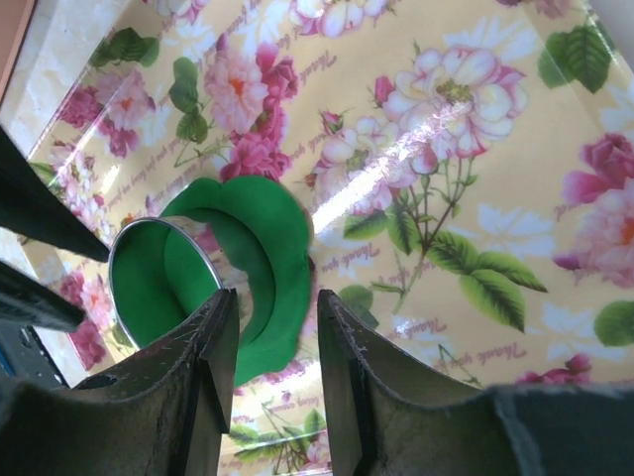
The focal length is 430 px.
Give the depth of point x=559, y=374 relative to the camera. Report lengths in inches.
5.7 inches
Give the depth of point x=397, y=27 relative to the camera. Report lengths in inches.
5.5 inches
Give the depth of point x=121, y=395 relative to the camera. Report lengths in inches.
2.4 inches
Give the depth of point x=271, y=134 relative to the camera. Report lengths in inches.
6.7 inches
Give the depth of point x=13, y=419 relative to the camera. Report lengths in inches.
1.2 inches
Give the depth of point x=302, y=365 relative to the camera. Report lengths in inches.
7.6 inches
